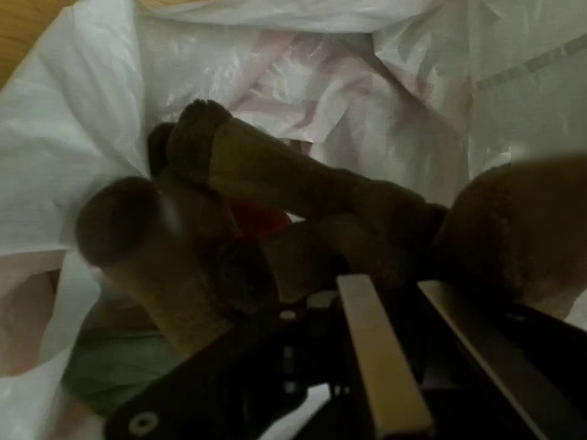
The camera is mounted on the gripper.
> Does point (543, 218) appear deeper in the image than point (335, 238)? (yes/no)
no
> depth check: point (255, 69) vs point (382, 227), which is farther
point (255, 69)
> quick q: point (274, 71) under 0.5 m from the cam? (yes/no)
yes
